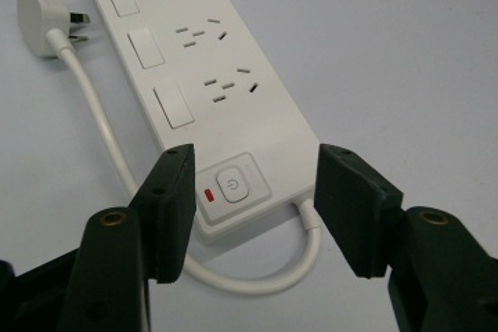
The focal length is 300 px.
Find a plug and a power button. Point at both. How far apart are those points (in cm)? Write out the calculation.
Plug: at (40, 24), depth: about 17.6 cm
Power button: at (233, 186), depth: about 15.9 cm
Gap in the image plane: about 14.8 cm
Depth gap = 17.6 - 15.9 = 1.7 cm
Total distance = sqrt(gap in the image plane^2 + depth gap^2) = sqrt(14.8^2 + 1.7^2) = 14.9 cm
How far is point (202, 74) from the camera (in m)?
0.18
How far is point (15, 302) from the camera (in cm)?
6.1
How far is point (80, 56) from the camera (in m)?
0.21
